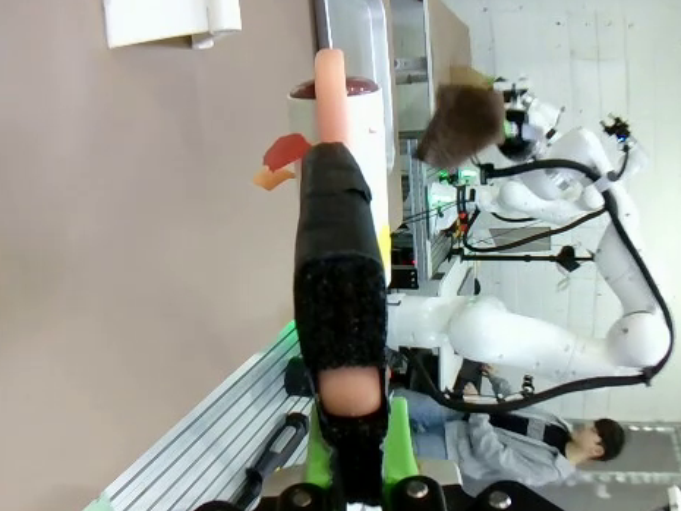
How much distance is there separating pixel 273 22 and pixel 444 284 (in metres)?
1.87

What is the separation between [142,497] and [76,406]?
31.6 cm

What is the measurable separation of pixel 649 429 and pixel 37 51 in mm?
4809

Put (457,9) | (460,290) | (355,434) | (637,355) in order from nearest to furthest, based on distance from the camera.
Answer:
(355,434)
(637,355)
(460,290)
(457,9)

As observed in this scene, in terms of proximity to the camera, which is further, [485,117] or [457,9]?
[457,9]

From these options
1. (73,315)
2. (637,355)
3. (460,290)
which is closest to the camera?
(73,315)

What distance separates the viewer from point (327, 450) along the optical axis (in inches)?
4.79

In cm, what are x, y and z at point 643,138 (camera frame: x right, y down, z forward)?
(221.8, -90.6, 341.0)

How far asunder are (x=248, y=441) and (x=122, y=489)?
0.32 meters

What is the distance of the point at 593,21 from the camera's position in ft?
11.02

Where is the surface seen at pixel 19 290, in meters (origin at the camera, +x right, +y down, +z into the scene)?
(-0.223, 0.020, 0.321)

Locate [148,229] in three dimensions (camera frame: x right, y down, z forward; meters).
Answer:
(-0.170, -0.025, 0.448)

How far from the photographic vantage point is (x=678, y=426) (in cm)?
368.5

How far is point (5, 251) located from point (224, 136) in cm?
29.0

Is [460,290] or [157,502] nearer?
[157,502]

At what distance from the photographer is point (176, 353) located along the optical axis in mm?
488

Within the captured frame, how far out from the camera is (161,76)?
1.488 feet

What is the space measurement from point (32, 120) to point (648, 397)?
463.3 centimetres

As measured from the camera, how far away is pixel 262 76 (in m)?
0.62

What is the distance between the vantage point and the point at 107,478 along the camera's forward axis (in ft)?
1.29

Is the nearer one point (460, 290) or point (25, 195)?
point (25, 195)

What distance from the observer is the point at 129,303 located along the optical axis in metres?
0.43

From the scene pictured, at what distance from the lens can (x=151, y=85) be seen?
1.443 feet
